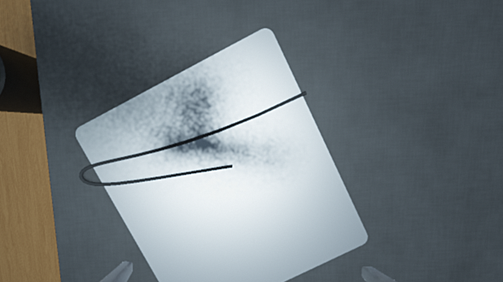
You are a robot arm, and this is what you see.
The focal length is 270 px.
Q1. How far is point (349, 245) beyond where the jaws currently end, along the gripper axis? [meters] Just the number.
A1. 0.251

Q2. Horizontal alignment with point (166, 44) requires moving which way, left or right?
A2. left

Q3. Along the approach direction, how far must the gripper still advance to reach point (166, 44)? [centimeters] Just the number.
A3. 24.3

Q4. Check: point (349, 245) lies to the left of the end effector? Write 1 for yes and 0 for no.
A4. 0

